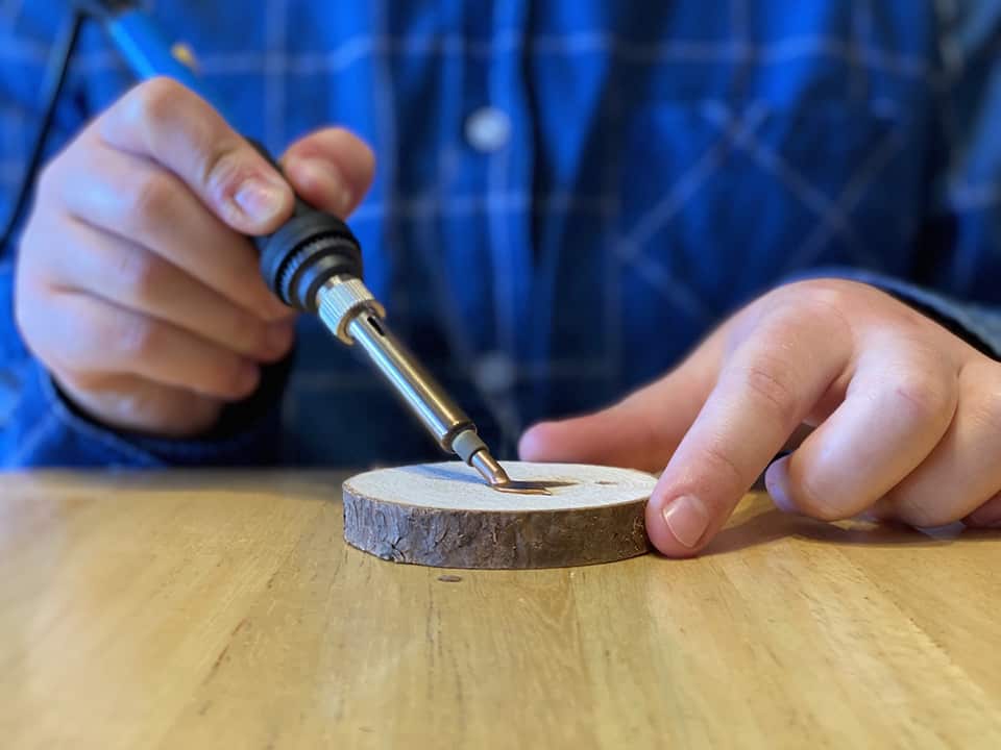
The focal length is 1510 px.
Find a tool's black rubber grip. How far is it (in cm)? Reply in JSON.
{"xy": [306, 251], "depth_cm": 45.9}
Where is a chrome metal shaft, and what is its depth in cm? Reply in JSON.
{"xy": [405, 372], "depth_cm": 43.6}
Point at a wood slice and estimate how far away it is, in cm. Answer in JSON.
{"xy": [498, 518], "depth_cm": 39.1}
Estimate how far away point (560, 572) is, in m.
0.39
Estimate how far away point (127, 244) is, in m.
0.53
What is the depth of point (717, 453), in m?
0.41
